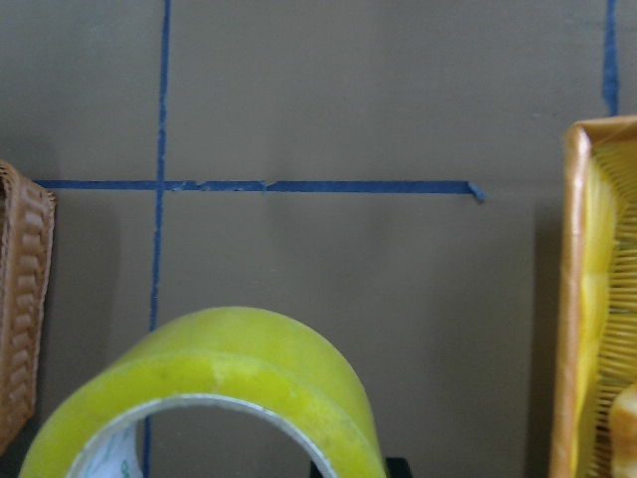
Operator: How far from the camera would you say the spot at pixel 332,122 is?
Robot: 39.7 cm.
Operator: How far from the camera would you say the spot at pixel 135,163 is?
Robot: 49.2 cm.
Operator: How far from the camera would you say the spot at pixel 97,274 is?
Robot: 51.3 cm.
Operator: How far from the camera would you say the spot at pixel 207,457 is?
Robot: 44.5 cm.
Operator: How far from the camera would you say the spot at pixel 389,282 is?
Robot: 37.2 cm.
